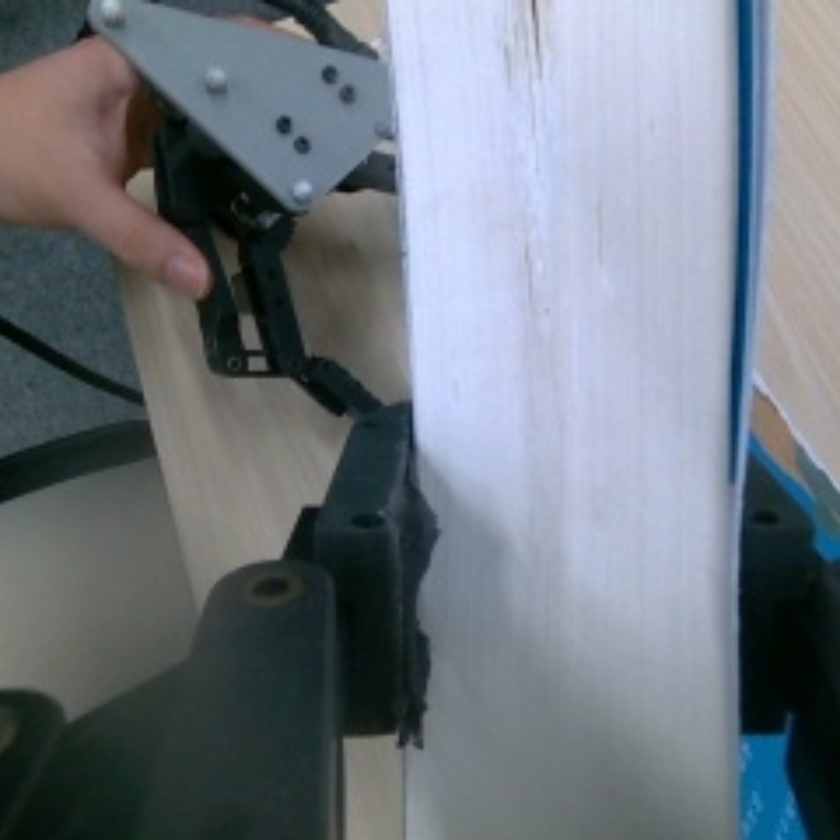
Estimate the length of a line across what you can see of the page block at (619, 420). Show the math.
Physical size ≈ 3.6 cm
Edge pixels: (414, 420), (743, 420)
Apparent size = 743 - 414 = 329 px
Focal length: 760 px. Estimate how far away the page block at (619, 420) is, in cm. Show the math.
Depth = focal length · physical size / apparent size = 760 · 3.6 / 329 = 8.3 cm
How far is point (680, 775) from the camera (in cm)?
7.8
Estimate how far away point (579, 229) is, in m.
0.078
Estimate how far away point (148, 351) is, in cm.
34.2
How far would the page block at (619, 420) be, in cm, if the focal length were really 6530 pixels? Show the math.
Depth = focal length · physical size / apparent size = 6530 · 3.6 / 329 = 71.5 cm
